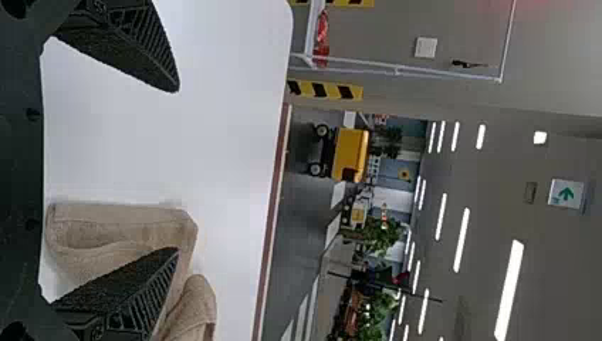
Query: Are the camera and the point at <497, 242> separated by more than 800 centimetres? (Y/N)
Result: N.
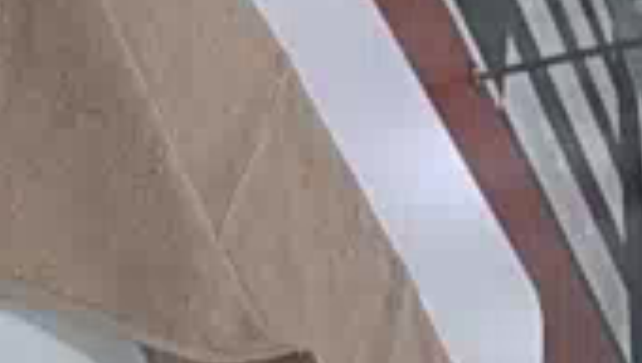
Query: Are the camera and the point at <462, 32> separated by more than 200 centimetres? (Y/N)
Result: Y.
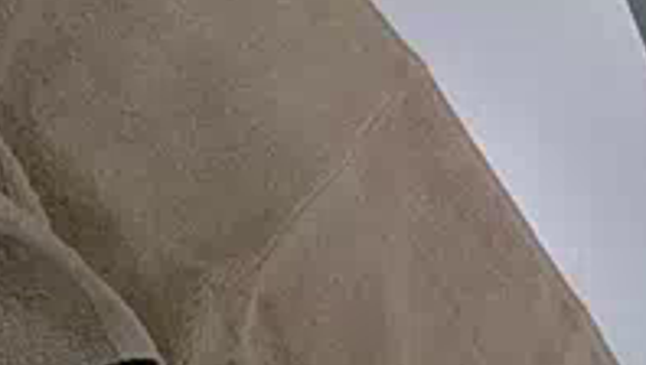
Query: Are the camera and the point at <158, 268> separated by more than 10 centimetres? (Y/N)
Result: Y.
